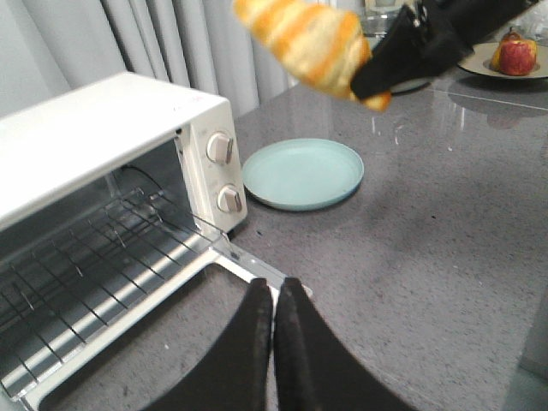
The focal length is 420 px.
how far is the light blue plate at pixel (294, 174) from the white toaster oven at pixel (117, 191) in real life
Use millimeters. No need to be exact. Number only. 279
